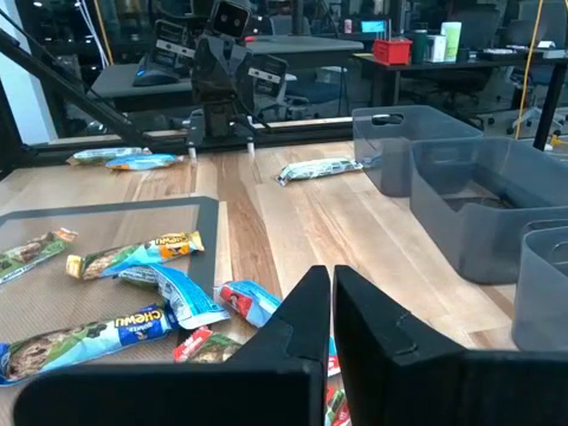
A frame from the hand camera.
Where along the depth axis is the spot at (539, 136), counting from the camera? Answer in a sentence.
From where the picture was taken, the spot at (539, 136) is about 3.06 m away.
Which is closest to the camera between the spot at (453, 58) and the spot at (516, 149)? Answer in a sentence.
Of the spot at (453, 58) and the spot at (516, 149), the lower depth value goes to the spot at (516, 149).
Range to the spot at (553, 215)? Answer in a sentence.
In camera coordinates, the spot at (553, 215) has a depth of 0.32 m.
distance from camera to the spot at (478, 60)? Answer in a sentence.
The range from the camera to the spot at (478, 60) is 2.42 m.
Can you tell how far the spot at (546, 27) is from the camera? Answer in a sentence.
The range from the camera to the spot at (546, 27) is 2.69 m.
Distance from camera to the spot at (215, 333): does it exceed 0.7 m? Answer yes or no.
no
